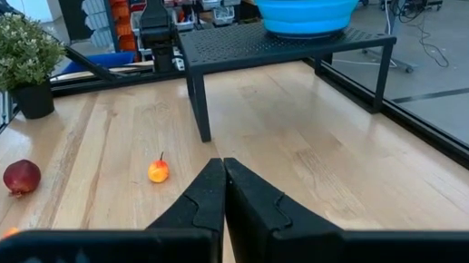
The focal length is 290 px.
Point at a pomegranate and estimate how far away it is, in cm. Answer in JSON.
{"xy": [23, 171], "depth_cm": 41.2}
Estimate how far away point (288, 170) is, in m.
0.408
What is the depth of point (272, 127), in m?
0.511
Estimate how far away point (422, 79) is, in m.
2.491
